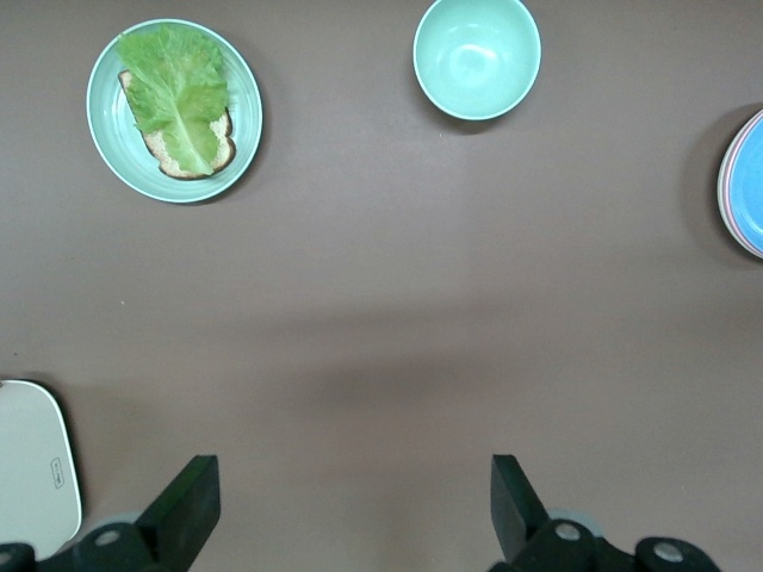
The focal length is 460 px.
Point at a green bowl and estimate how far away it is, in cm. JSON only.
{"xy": [475, 47], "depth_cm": 52.3}
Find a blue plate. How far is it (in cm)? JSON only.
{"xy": [117, 140], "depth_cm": 54.2}
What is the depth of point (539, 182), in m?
0.556
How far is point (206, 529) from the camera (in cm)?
14.2
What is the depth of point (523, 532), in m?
0.114
